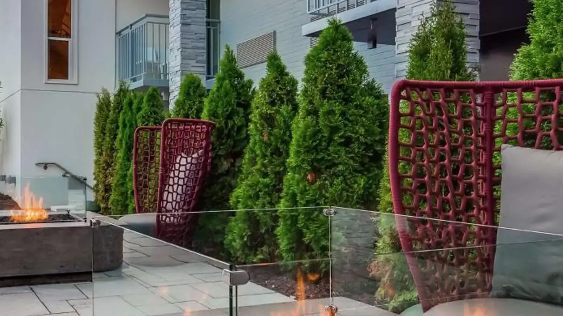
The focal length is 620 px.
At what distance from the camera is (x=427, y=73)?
3.39m

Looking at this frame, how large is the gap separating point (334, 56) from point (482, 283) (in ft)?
9.43

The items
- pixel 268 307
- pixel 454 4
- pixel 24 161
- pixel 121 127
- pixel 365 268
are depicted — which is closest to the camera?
pixel 268 307

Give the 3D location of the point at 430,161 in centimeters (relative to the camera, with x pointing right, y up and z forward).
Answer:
(53, -2, 246)

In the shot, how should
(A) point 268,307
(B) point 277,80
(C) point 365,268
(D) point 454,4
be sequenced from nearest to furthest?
(A) point 268,307 → (C) point 365,268 → (D) point 454,4 → (B) point 277,80

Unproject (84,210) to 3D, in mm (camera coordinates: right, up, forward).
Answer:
(-1596, -424, 4792)

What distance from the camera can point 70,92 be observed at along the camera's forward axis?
10.2m

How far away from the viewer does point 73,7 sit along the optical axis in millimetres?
10273

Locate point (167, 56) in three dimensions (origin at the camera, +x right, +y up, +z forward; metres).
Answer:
(-1.84, 1.61, 9.81)

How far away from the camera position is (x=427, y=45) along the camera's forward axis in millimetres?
3472

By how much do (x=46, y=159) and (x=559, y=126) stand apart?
8846mm

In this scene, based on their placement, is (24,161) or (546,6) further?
(24,161)

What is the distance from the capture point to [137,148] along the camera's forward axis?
238 inches

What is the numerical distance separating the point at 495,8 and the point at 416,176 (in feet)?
9.30

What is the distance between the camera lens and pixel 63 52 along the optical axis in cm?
1026

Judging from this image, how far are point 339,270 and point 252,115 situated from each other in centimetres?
326

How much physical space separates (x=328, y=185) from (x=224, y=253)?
292 centimetres

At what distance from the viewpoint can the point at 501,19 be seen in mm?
5181

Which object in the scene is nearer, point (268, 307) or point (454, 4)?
point (268, 307)

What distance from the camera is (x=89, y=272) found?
14.0 ft

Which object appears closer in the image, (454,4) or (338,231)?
(338,231)

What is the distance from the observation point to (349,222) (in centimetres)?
184

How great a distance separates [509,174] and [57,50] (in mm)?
9450
